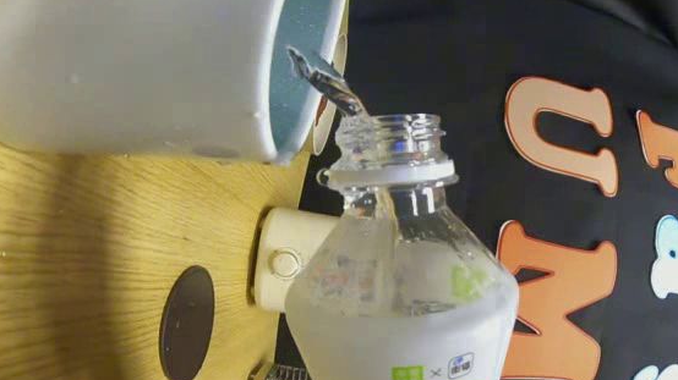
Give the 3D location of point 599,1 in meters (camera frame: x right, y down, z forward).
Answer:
(0.685, -0.664, 0.852)

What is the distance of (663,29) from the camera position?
87.1 centimetres

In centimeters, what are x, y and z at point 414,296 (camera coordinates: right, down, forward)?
(1.5, 2.4, 7.6)

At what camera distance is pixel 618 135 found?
0.80m

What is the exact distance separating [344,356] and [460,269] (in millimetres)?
33

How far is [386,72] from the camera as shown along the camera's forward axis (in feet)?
2.60

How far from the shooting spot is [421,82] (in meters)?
0.79

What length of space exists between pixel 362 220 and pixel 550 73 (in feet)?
3.11

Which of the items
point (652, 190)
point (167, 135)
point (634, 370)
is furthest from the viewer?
point (652, 190)

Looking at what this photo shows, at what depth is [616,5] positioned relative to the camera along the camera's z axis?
843mm

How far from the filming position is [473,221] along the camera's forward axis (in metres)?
0.70

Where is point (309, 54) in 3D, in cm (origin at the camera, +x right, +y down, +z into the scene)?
(-0.9, -4.2, 10.3)

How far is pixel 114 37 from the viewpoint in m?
0.05

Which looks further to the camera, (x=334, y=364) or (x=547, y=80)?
(x=547, y=80)

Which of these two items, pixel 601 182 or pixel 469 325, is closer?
pixel 469 325

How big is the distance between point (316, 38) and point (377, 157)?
45 millimetres

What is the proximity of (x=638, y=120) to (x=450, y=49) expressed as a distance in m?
0.54

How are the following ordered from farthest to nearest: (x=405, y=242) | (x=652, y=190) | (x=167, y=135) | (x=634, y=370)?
(x=652, y=190), (x=634, y=370), (x=405, y=242), (x=167, y=135)

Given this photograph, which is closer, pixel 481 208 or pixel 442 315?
pixel 442 315

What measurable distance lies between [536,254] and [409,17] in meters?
0.66

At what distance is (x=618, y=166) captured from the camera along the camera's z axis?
77.1cm

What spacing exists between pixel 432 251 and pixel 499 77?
855 mm

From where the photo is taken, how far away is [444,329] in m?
0.07
